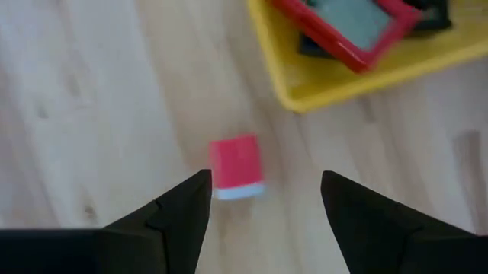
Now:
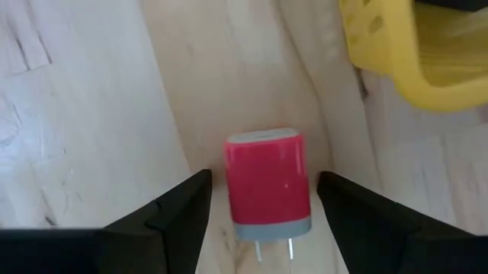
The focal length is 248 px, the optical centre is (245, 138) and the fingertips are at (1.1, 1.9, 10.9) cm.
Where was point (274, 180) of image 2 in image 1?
[241, 163]
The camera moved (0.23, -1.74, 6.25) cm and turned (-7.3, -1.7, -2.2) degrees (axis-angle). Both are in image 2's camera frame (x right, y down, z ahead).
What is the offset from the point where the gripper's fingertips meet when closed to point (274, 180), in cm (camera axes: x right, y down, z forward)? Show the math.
Match in image 1: (241, 163)
Lens distortion: small
Without the rotation = (241, 163) rotated by (7.3, 1.7, 2.2) degrees = (248, 131)
Parallax in y = 131 - 180 = -49 px
Pixels from centre = 131 - 138 = -7 px
Depth = (focal length * move down - pixels from centre * move ahead) / parallax = (248 * (-1.74) - (-7) * 6.25) / (-49) = (-431.52 - (-43.75)) / (-49) = -387.77 / (-49) = 7.9 cm
Right of the camera = (x - centre x) * depth / focal length = (274 - 245) * 7.9 / 248 = 0.9 cm
Down from the camera = (y - centre y) * depth / focal length = (180 - 138) * 7.9 / 248 = 1.3 cm
Offset = (right, down, depth) - fingertips = (0.9, 1.3, 7.9) - (1.1, 1.9, 10.9) = (-0.2, -0.6, -3.0) cm
Between the fingers? maybe
